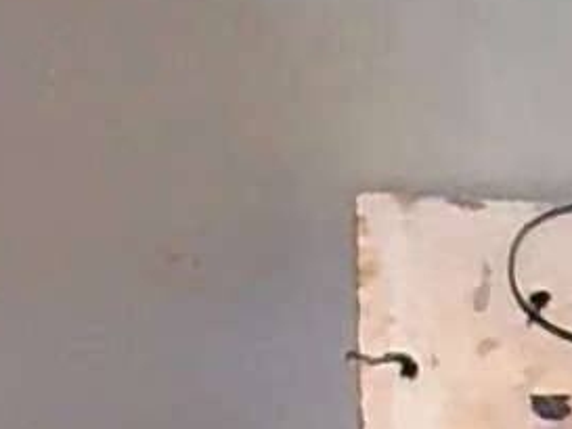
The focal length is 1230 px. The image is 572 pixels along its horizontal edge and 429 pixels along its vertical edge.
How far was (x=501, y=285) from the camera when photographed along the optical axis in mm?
626

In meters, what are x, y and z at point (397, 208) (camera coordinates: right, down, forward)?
(0.062, -0.004, 0.686)

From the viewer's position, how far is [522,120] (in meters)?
0.684

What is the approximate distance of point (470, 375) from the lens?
1.912ft

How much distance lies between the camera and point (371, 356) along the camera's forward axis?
0.592m

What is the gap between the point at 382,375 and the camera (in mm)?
585

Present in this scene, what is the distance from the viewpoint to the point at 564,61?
0.643 metres

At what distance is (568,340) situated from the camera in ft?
1.987

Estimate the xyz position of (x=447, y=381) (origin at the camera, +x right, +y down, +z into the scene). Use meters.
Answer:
(0.077, 0.080, 0.583)

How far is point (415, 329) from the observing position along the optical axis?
60.8cm

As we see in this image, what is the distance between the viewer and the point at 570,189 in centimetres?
69.5
